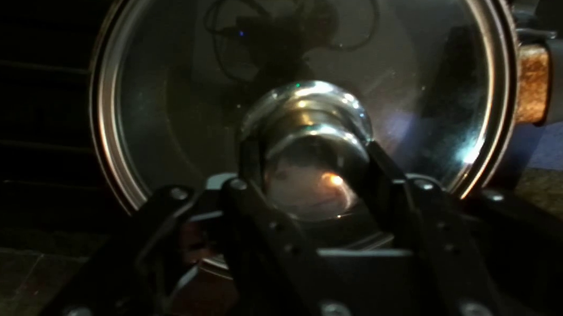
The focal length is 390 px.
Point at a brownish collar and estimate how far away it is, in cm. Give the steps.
Location: (532, 86)
Opposite edges: (532, 123), (536, 44)
Size in the image = sqrt((536 - 532)**2 + (123 - 44)**2) = 79 px
Actual size ~ 3.7 cm
Distance from the camera = focal length * actual size / size in the image = 390 * 3.7 / 79 = 18.3 cm
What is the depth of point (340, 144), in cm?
14.4
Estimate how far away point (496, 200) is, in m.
0.115
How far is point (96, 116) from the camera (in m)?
0.182
